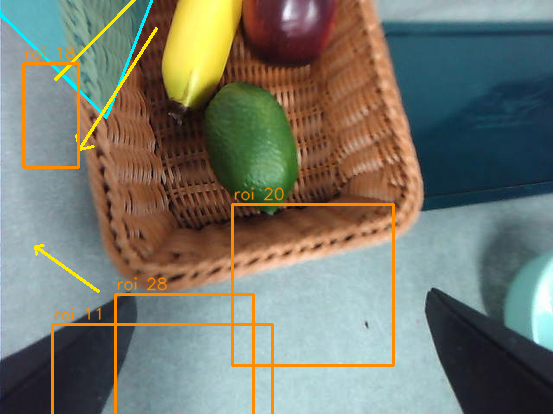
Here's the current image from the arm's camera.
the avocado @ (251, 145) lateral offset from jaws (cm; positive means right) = -2
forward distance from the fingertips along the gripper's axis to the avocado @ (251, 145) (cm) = 13
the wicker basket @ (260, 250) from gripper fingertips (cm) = 11
